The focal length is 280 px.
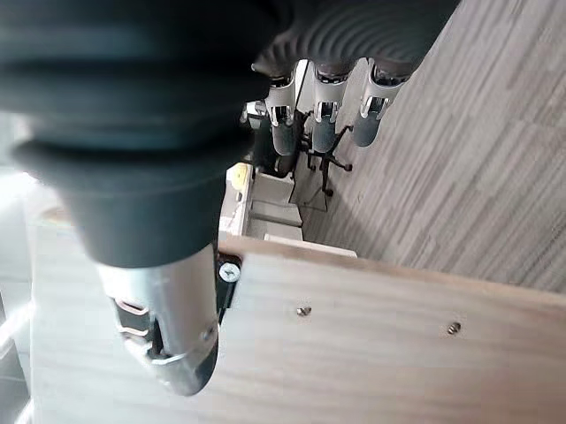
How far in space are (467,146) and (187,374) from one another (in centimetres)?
125.5

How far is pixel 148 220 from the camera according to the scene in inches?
2.42

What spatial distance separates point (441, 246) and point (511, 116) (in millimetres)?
503

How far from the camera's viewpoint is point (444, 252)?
112.3 cm

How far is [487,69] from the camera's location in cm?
96.5

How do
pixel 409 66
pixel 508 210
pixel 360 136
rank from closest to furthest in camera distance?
pixel 409 66 < pixel 360 136 < pixel 508 210

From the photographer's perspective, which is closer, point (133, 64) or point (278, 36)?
point (133, 64)

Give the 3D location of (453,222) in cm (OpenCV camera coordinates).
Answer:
(71.3, -1.3, 108.9)

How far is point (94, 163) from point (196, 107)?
2.1 cm

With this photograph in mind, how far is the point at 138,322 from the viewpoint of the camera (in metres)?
0.08

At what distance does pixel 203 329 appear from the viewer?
3.48 inches

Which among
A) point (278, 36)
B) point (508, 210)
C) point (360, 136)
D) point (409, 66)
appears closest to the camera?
point (278, 36)

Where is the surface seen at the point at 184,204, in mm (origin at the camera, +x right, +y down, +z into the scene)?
(-19, -5, 63)

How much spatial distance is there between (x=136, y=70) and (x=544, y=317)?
32.4 cm

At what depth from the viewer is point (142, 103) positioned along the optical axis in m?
0.05

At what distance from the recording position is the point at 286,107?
6.70 inches

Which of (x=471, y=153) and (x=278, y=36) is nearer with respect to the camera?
(x=278, y=36)

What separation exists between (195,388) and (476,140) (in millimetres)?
1240

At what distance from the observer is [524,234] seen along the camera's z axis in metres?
0.85

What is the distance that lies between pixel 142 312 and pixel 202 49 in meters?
0.07

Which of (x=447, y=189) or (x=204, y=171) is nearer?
(x=204, y=171)

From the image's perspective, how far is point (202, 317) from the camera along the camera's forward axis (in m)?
0.09

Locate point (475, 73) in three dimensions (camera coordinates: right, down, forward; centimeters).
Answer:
(74.3, -54.9, 100.7)
